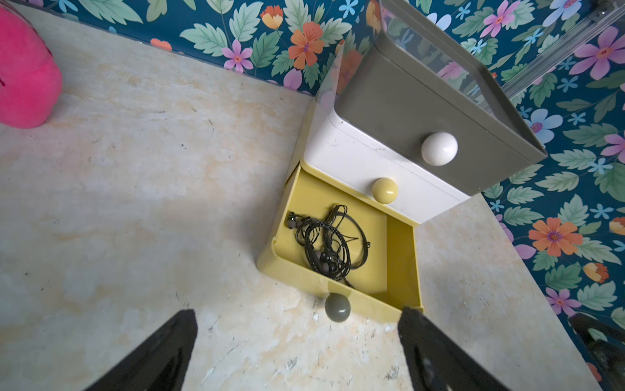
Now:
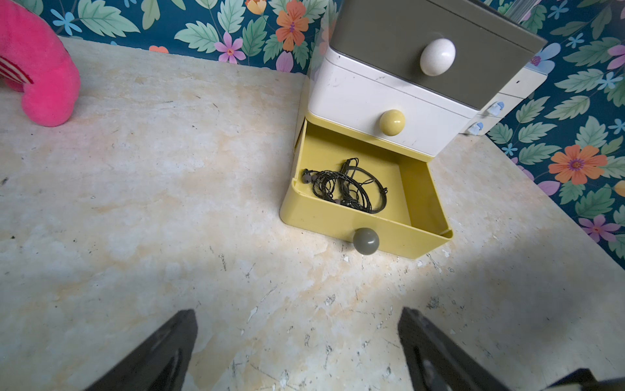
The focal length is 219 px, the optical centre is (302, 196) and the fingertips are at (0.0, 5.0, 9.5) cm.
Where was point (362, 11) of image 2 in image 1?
[371, 89]
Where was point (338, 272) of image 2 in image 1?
[304, 332]
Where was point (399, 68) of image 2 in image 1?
[399, 145]
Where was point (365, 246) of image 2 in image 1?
[335, 314]
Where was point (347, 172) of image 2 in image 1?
[334, 219]
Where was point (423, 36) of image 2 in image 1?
[428, 124]
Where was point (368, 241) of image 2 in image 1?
[339, 310]
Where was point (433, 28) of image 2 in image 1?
[439, 121]
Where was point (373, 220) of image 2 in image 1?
[347, 290]
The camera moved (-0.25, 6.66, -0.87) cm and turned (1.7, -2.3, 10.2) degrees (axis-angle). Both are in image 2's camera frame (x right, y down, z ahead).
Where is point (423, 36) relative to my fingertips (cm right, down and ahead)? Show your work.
Match in image 1: (428, 124)
Lens distortion: small, but non-square pixels can throw off triangulation
Depth by eye ~ 20.6 cm
Right of the camera ~ 11.5 cm
Down from the camera ~ -14.2 cm
Offset = (right, down, depth) - fingertips = (11.5, -14.2, 20.6) - (0.0, 5.0, 9.5) = (11.5, -19.2, 11.1) cm
Is that point where the fingertips would close? no
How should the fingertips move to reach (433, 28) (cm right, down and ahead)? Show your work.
Match in image 1: (439, 121)
Lens distortion: small, but non-square pixels can throw off triangulation
Depth by eye ~ 20.0 cm
Right of the camera ~ 12.1 cm
Down from the camera ~ -14.5 cm
Offset = (right, down, depth) - fingertips = (12.1, -14.5, 20.0) - (0.0, 5.0, 9.5) = (12.1, -19.5, 10.5) cm
Is that point where the fingertips would close? no
